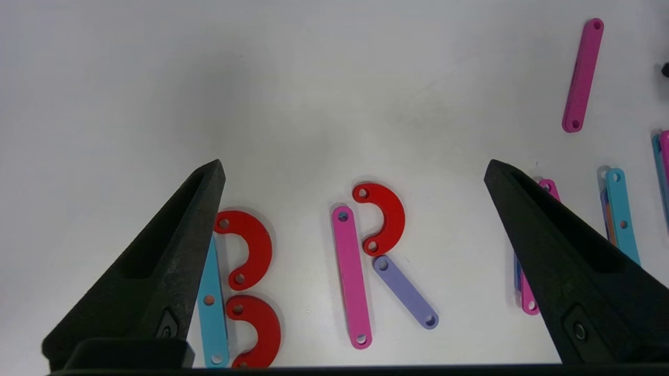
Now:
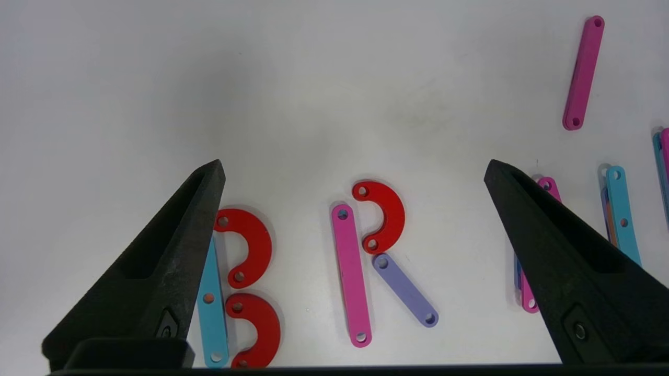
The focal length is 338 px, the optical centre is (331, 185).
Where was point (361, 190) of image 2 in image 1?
[362, 192]
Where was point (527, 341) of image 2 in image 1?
[527, 343]
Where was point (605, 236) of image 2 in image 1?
[605, 236]
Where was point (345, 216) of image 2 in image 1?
[345, 218]
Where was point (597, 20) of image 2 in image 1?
[596, 22]
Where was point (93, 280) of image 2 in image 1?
[93, 282]
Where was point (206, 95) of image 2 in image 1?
[206, 98]
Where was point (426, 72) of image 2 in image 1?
[426, 74]
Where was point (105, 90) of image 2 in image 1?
[106, 92]
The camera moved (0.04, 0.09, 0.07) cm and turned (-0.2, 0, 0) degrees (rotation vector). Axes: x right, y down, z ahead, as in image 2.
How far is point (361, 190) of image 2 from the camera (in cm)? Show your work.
In image 1: (362, 192)
Lens distortion: small
Corrected for the turn = (362, 192) rotated by (0.2, 0, 0) degrees = (362, 191)
Parallax in x = 362 − 361 = 1 px, too small to triangulate
Estimated depth ≈ 32.0 cm
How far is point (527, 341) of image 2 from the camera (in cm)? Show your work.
In image 1: (527, 343)
Lens distortion: small
Corrected for the turn = (527, 343) rotated by (0.2, 0, 0) degrees = (527, 342)
Parallax in y = 342 − 341 = 1 px, too small to triangulate
Estimated depth ≈ 33.7 cm
